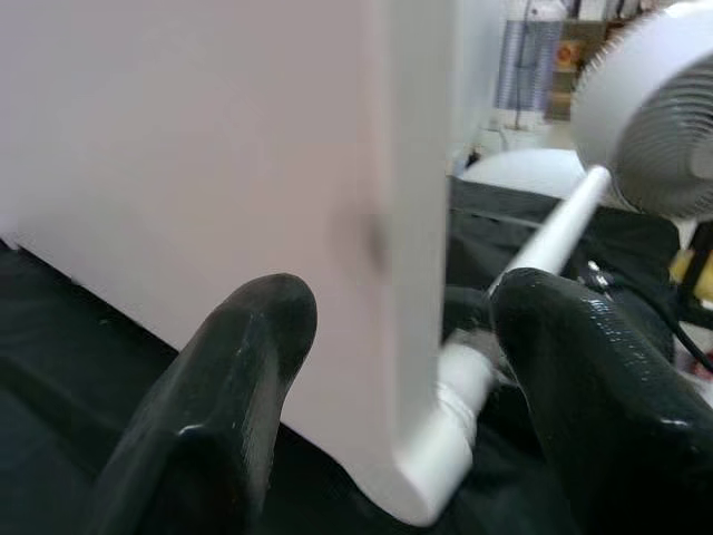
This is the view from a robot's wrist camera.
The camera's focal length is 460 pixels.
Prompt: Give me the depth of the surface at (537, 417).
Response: 8.3 cm

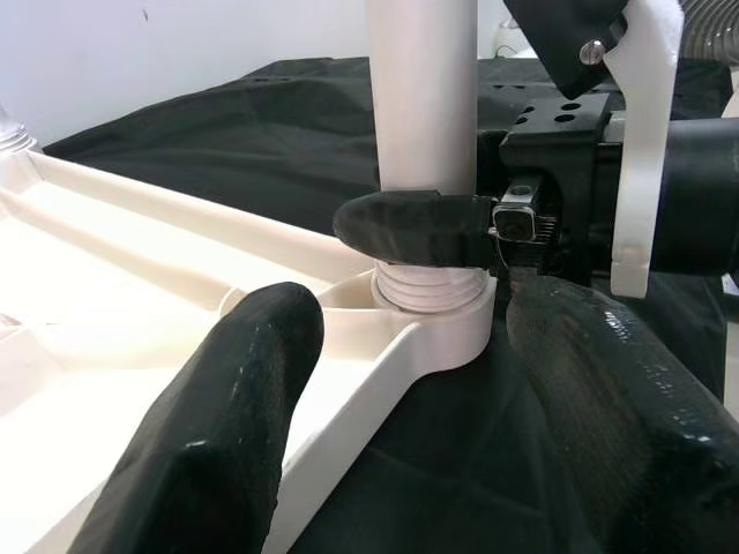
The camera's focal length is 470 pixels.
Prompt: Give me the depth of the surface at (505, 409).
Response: 17.3 cm

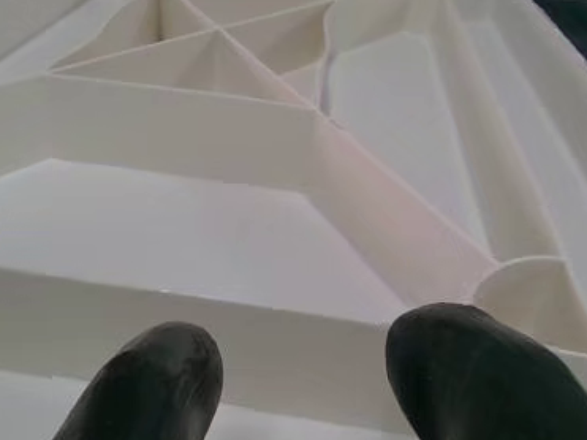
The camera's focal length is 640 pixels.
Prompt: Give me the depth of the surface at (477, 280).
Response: 14.8 cm

